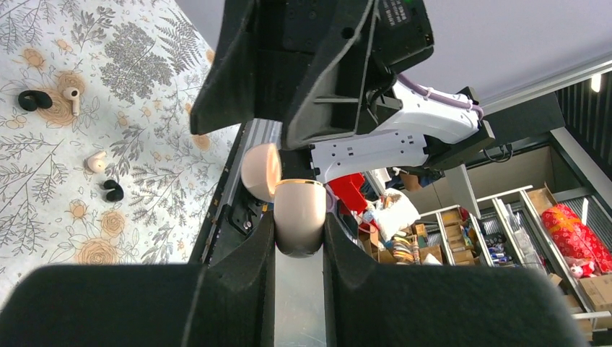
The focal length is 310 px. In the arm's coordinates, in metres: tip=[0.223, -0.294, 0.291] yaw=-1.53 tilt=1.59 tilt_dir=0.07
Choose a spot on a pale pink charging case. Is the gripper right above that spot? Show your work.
Pale pink charging case: at (299, 217)
Where the gripper would land: (20, 314)
Gap right in the picture ≈ -0.020 m (measured parallel to the ground, though from here the point appears right of the landing spot)
Gap up in the picture ≈ -0.016 m (measured parallel to the ground, though from here the point appears above the landing spot)
Picture right, in the arm's axes = (cos(yaw), sin(yaw)) = (cos(-1.53), sin(-1.53)) = (0.041, -0.999)
Picture up, in the arm's axes = (-sin(yaw), cos(yaw)) = (0.999, 0.041)
Move = gap right × picture right + gap up × picture up = -0.020 × (0.041, -0.999) + (-0.016) × (0.999, 0.041) = (-0.017, 0.019) m
New position = tip + move = (0.223, -0.294) + (-0.017, 0.019) = (0.206, -0.275) m
Distance to move = √((-0.017)² + 0.019²) = 0.025 m
Lined up (within 0.02 m)? 0.025 ≥ 0.02, so no
